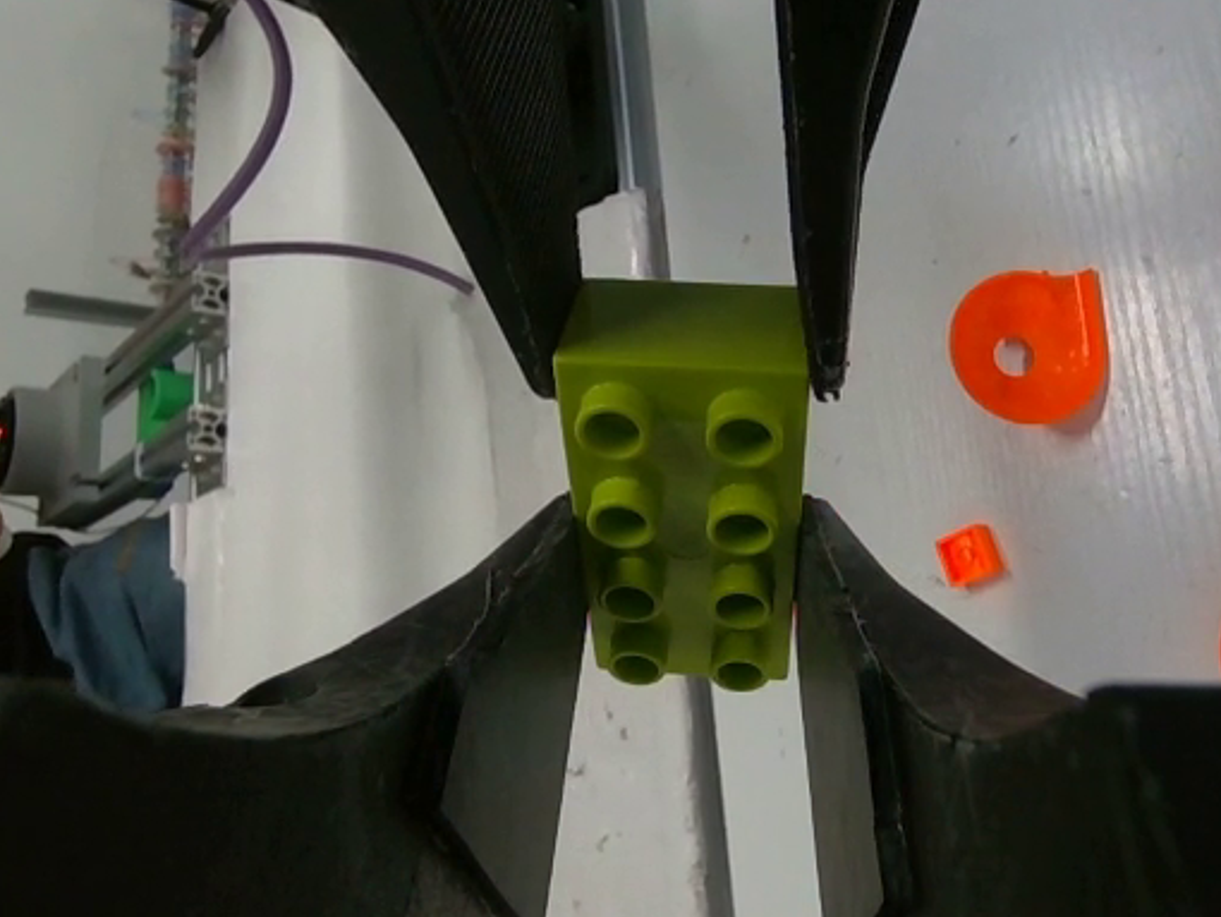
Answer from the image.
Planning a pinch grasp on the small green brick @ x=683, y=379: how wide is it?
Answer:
3.0 centimetres
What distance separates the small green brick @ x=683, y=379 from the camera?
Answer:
11.3 centimetres
